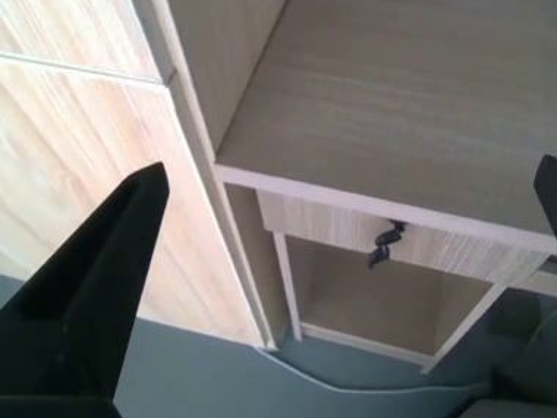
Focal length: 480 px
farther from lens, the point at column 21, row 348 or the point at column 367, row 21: The point at column 367, row 21
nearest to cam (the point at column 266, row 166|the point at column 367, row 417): The point at column 266, row 166
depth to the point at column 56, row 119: 38.6 centimeters
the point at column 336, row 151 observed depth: 41.2 centimeters
